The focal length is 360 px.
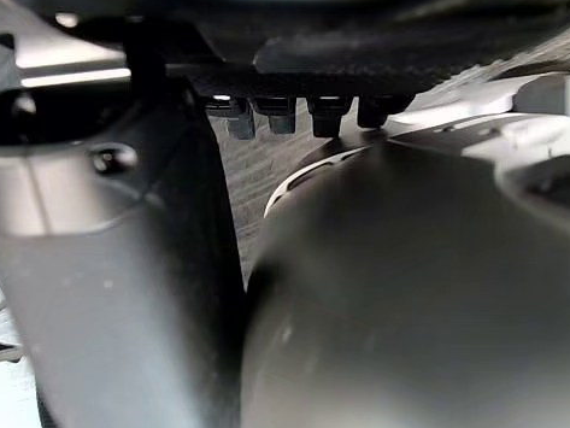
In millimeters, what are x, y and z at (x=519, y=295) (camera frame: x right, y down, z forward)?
(31, 11, 46)

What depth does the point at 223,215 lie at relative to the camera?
2.78 inches

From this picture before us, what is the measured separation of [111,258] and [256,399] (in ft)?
0.10

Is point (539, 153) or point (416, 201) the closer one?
point (416, 201)

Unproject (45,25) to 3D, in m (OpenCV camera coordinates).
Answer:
(-0.034, -0.027, 0.052)

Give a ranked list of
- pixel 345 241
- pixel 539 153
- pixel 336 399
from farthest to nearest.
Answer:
pixel 539 153 > pixel 345 241 > pixel 336 399

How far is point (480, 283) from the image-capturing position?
0.05 metres

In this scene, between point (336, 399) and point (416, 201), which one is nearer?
point (336, 399)

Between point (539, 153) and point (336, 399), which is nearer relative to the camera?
point (336, 399)

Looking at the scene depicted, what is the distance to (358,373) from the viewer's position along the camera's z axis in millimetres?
48

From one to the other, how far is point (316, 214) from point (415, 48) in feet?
0.13

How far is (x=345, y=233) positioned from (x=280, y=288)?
17mm

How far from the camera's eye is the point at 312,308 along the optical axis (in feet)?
0.20

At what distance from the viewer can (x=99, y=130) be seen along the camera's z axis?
0.156 feet

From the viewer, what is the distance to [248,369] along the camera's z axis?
64 millimetres

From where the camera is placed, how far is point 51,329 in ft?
0.18

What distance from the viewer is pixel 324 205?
0.270ft

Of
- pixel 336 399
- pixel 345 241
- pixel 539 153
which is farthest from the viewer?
pixel 539 153

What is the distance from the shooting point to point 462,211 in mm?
62

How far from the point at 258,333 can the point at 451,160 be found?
5.3 cm

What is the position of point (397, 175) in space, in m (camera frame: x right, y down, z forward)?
(0.025, -0.009, 0.080)

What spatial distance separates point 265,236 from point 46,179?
49 mm

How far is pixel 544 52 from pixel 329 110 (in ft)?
1.90
